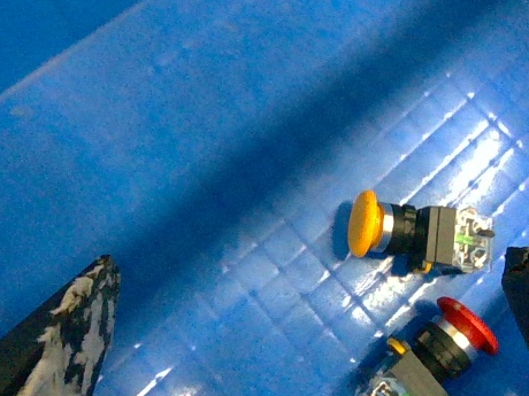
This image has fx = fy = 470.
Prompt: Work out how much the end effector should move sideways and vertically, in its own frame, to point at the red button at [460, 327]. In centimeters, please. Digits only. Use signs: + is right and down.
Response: (+8.8, +12.3)

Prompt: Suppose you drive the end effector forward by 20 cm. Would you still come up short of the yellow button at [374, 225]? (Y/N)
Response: N.

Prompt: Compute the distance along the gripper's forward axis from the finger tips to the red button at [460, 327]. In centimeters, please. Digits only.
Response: 8.8

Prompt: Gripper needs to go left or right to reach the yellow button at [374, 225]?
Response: right

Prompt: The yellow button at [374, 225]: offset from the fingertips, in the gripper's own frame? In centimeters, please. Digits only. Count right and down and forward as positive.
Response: (+4.5, +8.3, +12.2)

